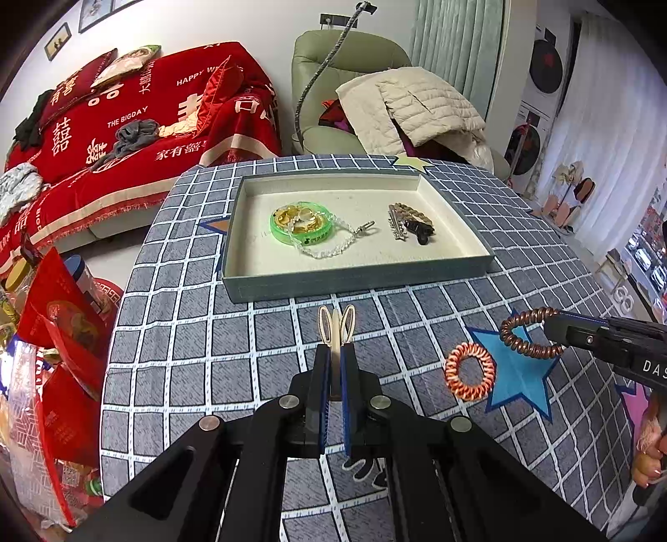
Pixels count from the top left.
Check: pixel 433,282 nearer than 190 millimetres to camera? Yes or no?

No.

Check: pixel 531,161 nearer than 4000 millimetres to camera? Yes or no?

Yes.

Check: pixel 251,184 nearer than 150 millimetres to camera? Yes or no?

No.

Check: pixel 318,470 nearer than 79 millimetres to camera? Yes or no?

No.

